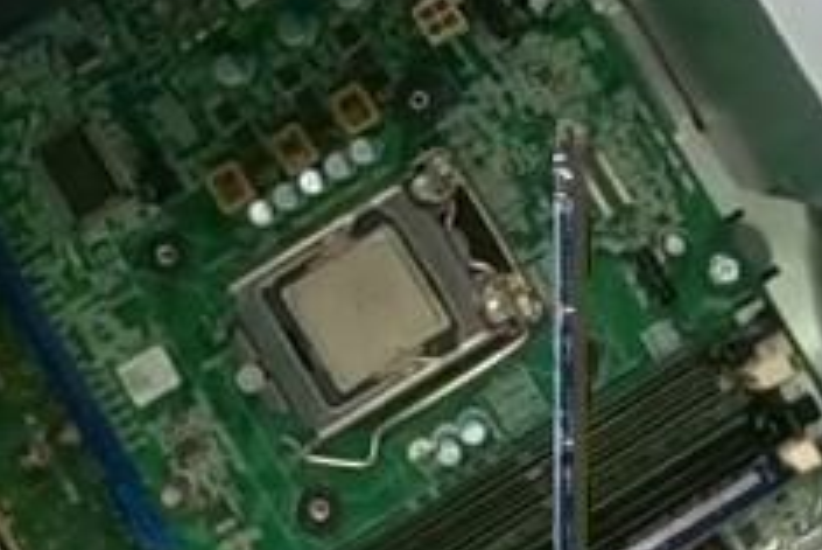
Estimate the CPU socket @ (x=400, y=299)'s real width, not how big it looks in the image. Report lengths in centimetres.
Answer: 6.7 cm
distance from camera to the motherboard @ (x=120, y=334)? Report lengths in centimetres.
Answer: 35.0 cm
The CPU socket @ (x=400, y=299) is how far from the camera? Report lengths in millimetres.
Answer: 343 mm
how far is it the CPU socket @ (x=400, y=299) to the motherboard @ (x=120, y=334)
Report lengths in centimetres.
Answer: 7.2 cm
